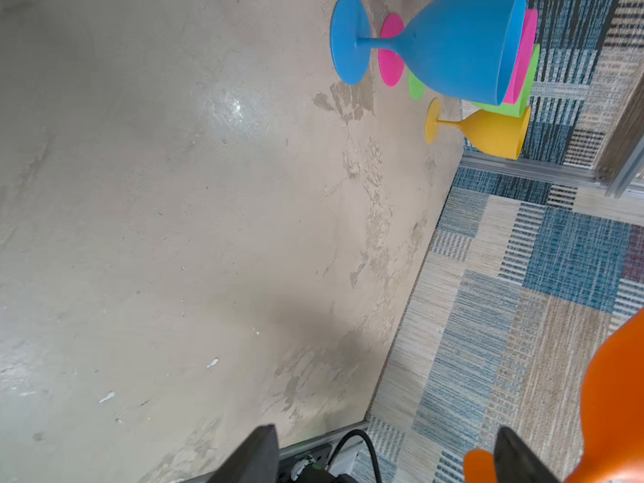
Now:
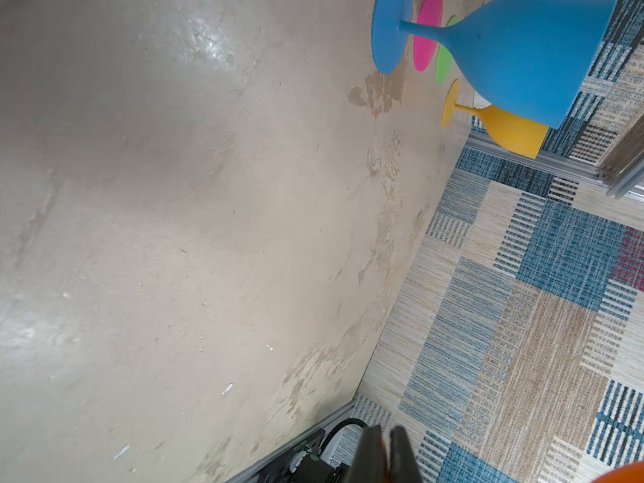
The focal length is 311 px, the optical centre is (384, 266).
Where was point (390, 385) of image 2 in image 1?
[403, 405]
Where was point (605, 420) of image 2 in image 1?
hidden
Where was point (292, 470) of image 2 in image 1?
[294, 478]
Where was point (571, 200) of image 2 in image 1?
[571, 204]
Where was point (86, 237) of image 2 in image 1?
[74, 185]
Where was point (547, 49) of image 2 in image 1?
[469, 33]
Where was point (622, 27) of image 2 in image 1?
[583, 33]
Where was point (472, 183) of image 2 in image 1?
[471, 199]
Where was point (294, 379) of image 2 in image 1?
[287, 373]
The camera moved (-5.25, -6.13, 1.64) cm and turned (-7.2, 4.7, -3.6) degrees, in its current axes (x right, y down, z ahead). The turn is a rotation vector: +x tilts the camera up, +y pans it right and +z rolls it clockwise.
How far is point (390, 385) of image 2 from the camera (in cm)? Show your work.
Match in image 1: (403, 405)
Lens distortion: small, but non-square pixels can throw off triangulation
Depth by eye ≈ 79.4 cm
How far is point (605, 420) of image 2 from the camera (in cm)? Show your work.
Match in image 1: hidden, so can't triangulate
Depth by eye ≈ 67.6 cm
